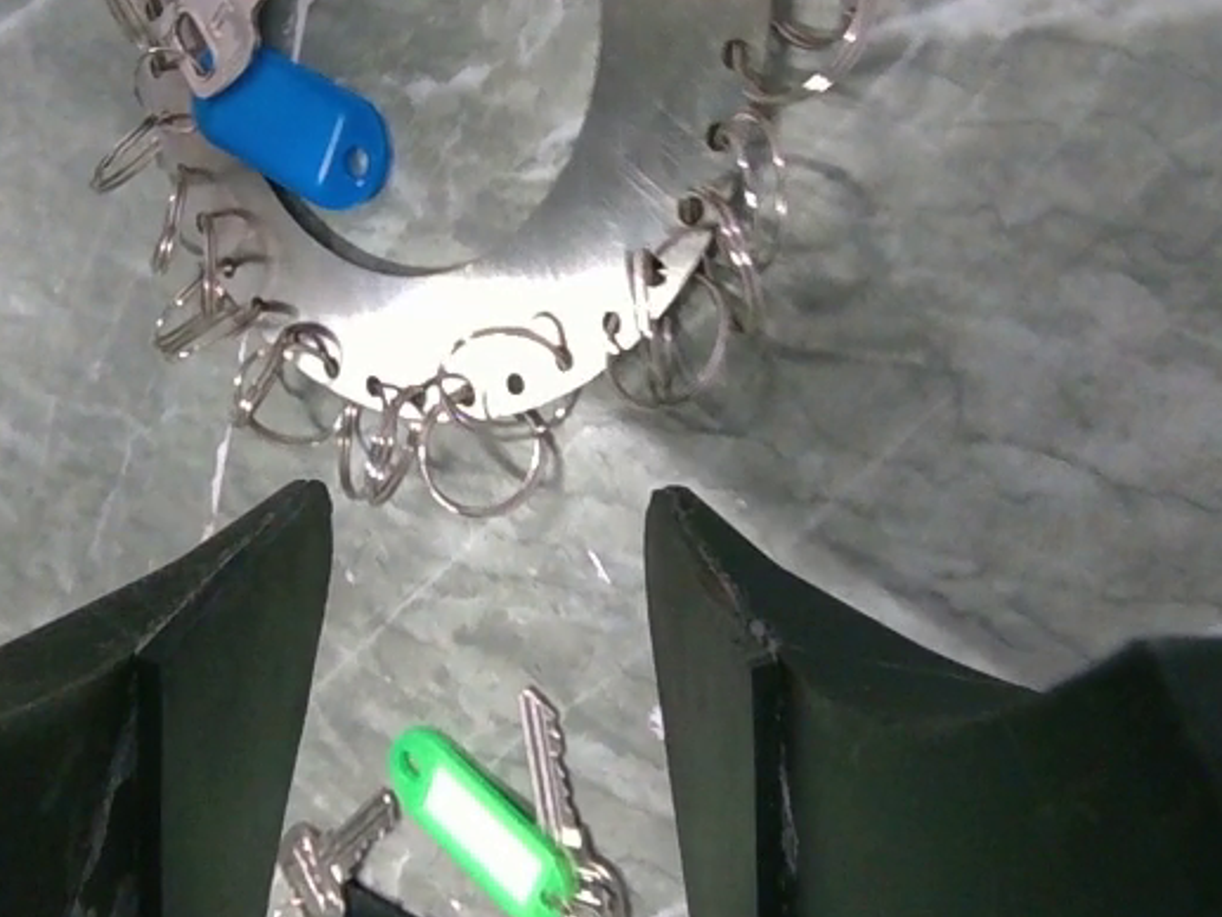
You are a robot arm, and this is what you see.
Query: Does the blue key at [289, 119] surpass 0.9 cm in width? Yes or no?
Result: yes
